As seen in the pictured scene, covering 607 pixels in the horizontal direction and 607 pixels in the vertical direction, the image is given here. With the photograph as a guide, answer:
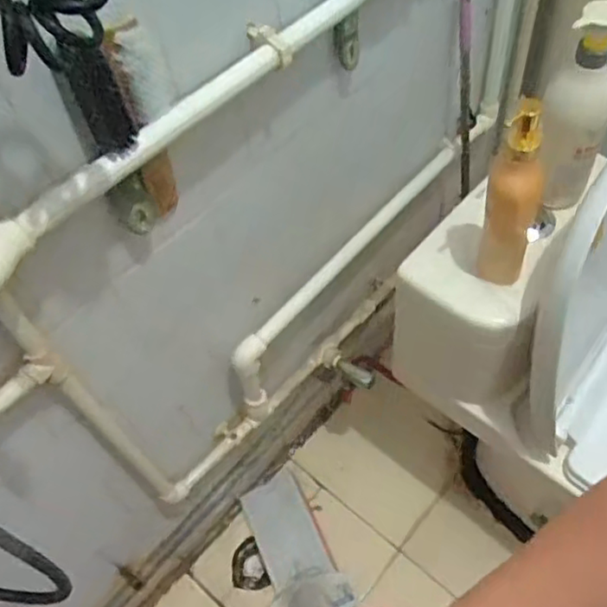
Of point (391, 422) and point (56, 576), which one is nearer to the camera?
point (56, 576)

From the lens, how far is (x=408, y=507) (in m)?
1.32

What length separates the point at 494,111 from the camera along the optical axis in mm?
1192

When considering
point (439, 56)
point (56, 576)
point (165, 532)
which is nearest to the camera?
point (56, 576)

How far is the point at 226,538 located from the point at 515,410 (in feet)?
2.26

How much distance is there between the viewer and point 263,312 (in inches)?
38.55

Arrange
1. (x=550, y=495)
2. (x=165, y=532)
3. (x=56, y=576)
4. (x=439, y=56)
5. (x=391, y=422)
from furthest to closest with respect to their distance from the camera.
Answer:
(x=391, y=422) → (x=550, y=495) → (x=165, y=532) → (x=439, y=56) → (x=56, y=576)

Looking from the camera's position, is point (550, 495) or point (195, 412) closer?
point (195, 412)

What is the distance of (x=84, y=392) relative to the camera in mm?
752

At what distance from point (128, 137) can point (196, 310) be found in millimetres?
336

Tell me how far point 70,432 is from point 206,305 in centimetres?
23.4

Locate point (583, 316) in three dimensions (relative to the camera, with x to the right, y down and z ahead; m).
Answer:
(0.444, 0.020, 0.985)

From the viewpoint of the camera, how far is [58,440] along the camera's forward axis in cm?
78.6

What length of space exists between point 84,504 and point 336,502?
0.57 meters

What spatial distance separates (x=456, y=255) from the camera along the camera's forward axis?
33.43 inches

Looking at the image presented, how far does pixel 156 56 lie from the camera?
1.947ft

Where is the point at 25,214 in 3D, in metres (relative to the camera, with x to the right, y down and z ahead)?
(-0.233, -0.075, 0.558)

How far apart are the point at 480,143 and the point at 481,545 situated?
2.604 feet

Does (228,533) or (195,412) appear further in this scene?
(228,533)

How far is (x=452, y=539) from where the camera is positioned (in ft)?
4.12

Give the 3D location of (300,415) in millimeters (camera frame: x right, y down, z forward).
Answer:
(-4, 228, 1299)

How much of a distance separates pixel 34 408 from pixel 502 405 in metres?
0.61

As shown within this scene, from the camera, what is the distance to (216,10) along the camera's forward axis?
0.83 meters
